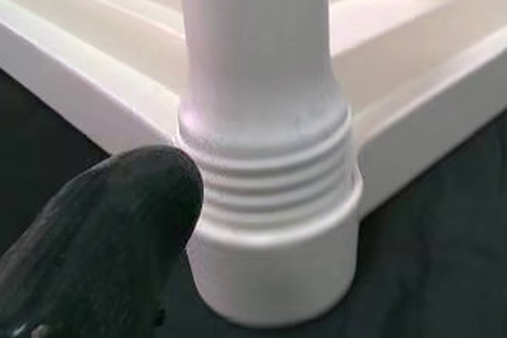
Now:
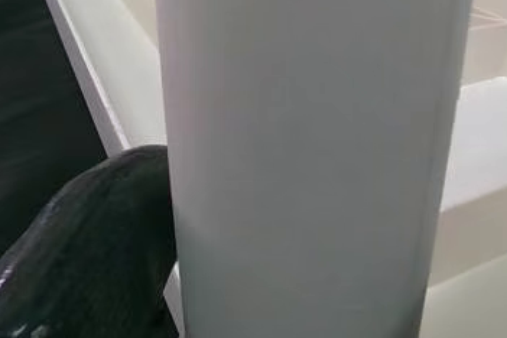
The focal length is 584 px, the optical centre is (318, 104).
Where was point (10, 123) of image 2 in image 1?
out of view
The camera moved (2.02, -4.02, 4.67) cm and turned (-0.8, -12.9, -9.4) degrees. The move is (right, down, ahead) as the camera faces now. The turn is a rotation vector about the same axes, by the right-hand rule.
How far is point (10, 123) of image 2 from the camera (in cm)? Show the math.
In image 1: out of view, so can't triangulate
Estimated depth ≈ 25.3 cm
